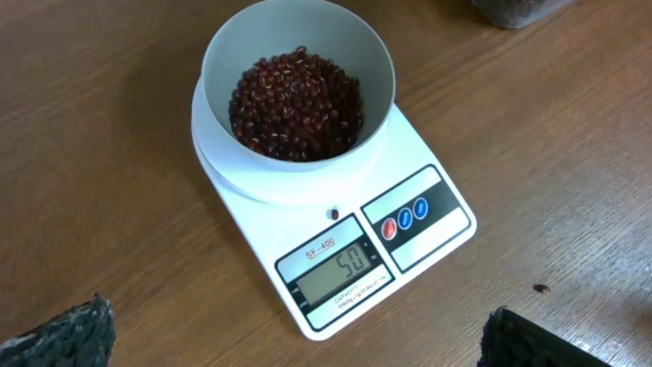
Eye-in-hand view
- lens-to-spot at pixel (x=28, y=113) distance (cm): 30.7
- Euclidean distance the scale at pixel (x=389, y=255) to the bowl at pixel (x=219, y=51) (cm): 18.0
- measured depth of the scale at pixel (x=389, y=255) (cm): 28.5
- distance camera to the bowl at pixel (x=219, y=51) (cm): 25.3
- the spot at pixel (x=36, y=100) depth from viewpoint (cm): 31.1
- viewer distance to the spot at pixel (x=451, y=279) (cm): 30.2
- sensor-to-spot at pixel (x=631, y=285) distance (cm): 31.7
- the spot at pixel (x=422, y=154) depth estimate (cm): 30.7
